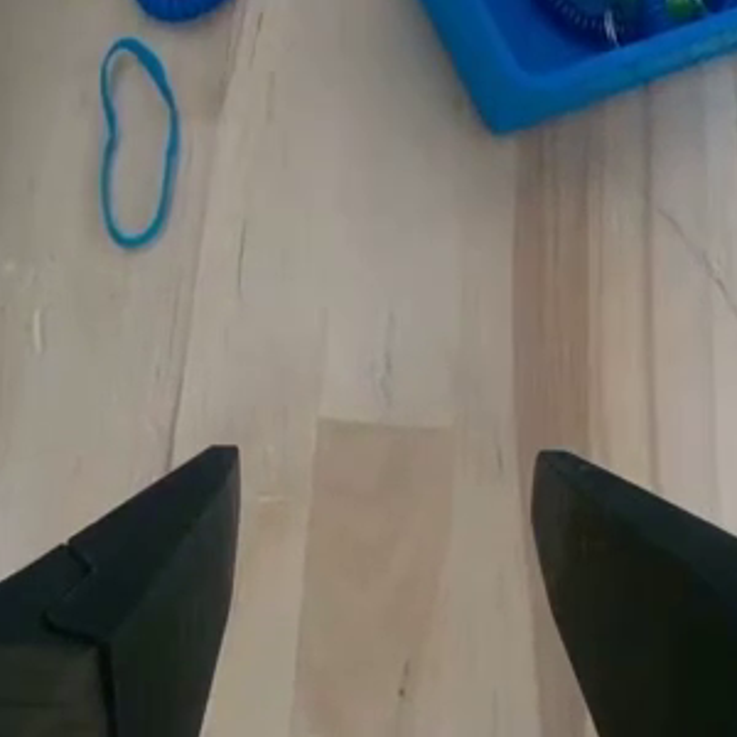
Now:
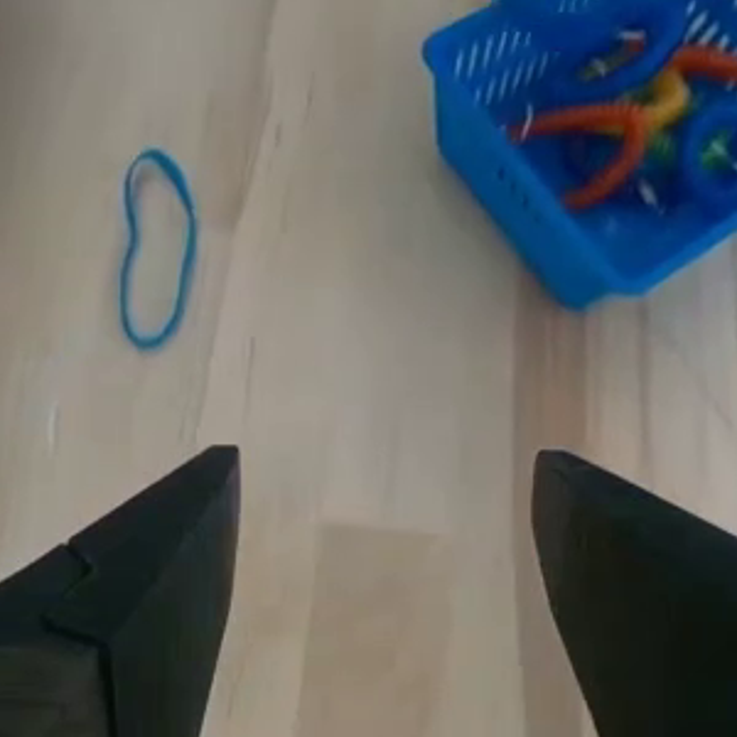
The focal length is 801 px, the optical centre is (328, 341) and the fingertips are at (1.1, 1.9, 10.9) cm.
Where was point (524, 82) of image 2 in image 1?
out of view
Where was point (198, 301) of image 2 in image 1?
[184, 196]
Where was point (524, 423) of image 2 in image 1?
[524, 311]
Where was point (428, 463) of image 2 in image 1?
[426, 353]
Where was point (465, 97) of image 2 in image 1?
out of view
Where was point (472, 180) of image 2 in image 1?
[445, 33]
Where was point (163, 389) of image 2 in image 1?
[151, 289]
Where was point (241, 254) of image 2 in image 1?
[226, 147]
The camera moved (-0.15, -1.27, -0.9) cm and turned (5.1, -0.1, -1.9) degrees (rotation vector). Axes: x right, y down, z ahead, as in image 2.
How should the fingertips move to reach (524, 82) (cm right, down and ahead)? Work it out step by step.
Same point in image 1: out of view, so can't triangulate
Depth: about 32.0 cm
Right of the camera = (x - centre x) * depth / focal length = (524 - 328) * 32.0 / 801 = 7.8 cm
Down from the camera = (y - centre y) * depth / focal length = (82 - 341) * 32.0 / 801 = -10.3 cm
Offset = (right, down, depth) - fingertips = (7.8, -10.3, 32.0) - (1.1, 1.9, 10.9) = (6.7, -12.2, 21.1) cm
If I closed now, would that point be between the fingertips? no
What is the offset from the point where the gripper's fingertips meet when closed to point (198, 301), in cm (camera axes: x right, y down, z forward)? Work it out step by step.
Same point in image 1: (184, 196)
Lens distortion: small
Corrected for the turn = (184, 196) rotated by (-5.1, 0.1, 1.9) degrees = (191, 264)
Disparity in y = 264 - 301 = -37 px
Pixels from centre = 264 - 341 = -77 px
Depth = (focal length * move down - pixels from centre * move ahead) / disparity = (801 * (-1.27) - (-77) * (-0.9)) / (-37) = (-1017.27 - 69.3) / (-37) = -1086.57 / (-37) = 29.4 cm
Right of the camera = (x - centre x) * depth / focal length = (198 - 328) * 29.4 / 801 = -4.8 cm
Down from the camera = (y - centre y) * depth / focal length = (301 - 341) * 29.4 / 801 = -1.5 cm
Offset = (right, down, depth) - fingertips = (-4.8, -1.5, 29.4) - (1.1, 1.9, 10.9) = (-5.9, -3.4, 18.5) cm
If I closed now, would that point be between the fingertips? no
